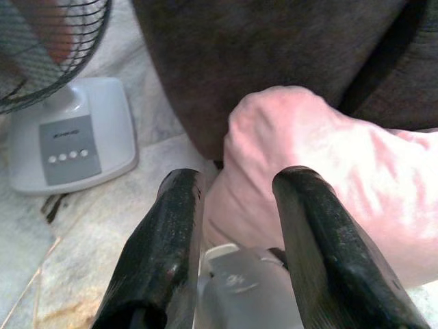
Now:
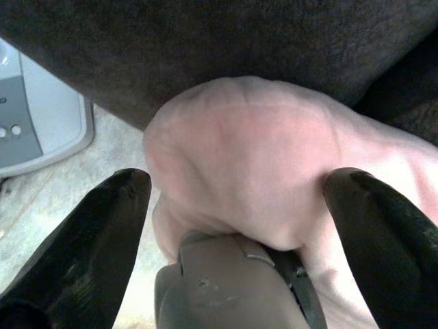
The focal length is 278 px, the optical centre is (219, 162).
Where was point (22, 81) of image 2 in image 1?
[90, 119]
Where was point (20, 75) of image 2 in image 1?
[89, 114]
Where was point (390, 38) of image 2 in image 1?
[350, 62]
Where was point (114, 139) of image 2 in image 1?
[154, 164]
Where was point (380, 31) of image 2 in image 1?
[346, 58]
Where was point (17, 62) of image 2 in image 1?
[87, 105]
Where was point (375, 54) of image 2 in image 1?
[345, 71]
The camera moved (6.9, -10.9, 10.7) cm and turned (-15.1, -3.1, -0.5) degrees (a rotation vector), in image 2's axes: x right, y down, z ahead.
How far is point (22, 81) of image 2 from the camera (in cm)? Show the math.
In image 1: (90, 119)
Lens distortion: small
With the camera's turn undone = (90, 119) rotated by (15.1, 3.1, 0.5) degrees = (99, 40)
Parallax in x = 99 − 22 = 77 px
Pixels from centre = 99 − 219 = -120 px
Depth = (focal length × move right − pixels from centre × move ahead) / parallax = (278 × 6.9 − (-120) × 10.7) / 77 = (1918.2 − (-1284)) / 77 = 3202.2 / 77 = 41.6 cm
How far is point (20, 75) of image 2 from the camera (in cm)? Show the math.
In image 1: (89, 114)
Lens distortion: small
With the camera's turn undone = (89, 114) rotated by (15.1, 3.1, 0.5) degrees = (98, 34)
Parallax in x = 98 − 20 = 78 px
Pixels from centre = 98 − 219 = -121 px
Depth = (focal length × move right − pixels from centre × move ahead) / parallax = (278 × 6.9 − (-121) × 10.7) / 78 = (1918.2 − (-1294.7)) / 78 = 3212.9 / 78 = 41.2 cm
